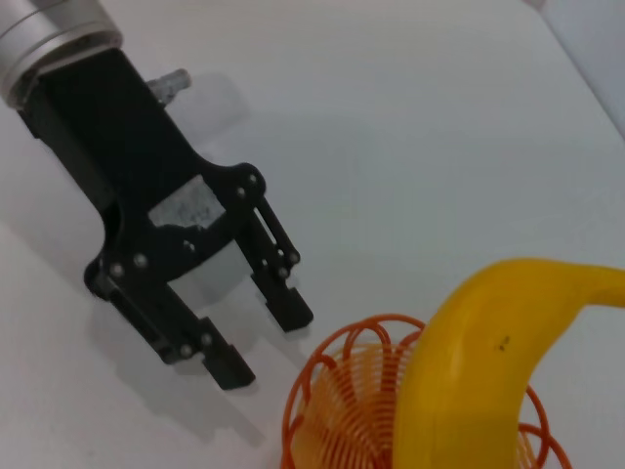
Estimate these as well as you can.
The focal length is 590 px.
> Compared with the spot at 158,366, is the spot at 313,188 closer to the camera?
No
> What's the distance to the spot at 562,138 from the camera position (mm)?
461
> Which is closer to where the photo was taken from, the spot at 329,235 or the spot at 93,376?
spot at 93,376
